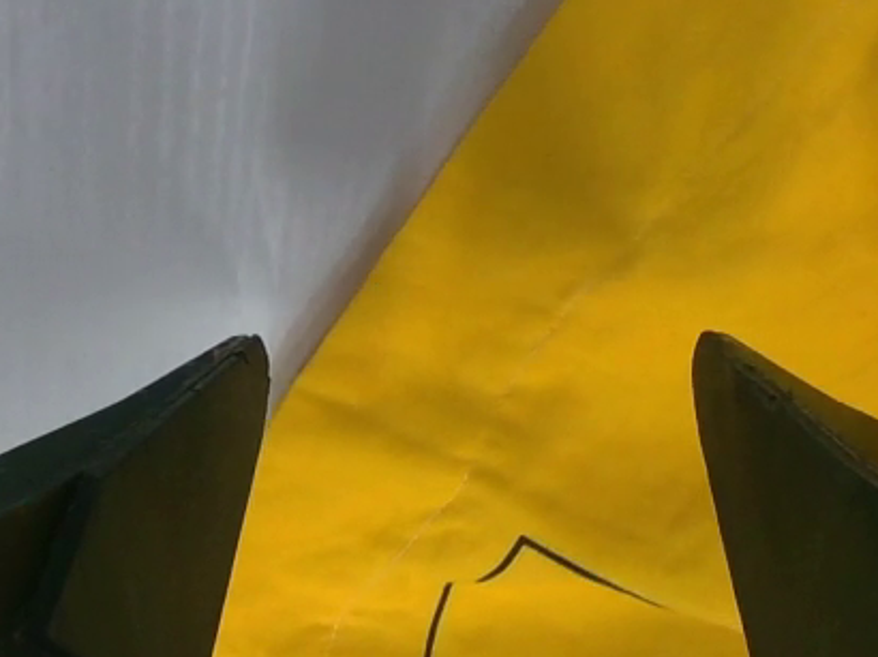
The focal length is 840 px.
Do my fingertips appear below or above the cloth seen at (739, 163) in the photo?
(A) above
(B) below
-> (B) below
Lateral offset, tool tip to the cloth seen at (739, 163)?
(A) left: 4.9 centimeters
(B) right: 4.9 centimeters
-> (B) right: 4.9 centimeters
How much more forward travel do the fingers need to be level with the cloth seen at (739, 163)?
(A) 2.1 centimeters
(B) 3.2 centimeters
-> (B) 3.2 centimeters
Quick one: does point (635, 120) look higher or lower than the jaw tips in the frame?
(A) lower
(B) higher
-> (B) higher
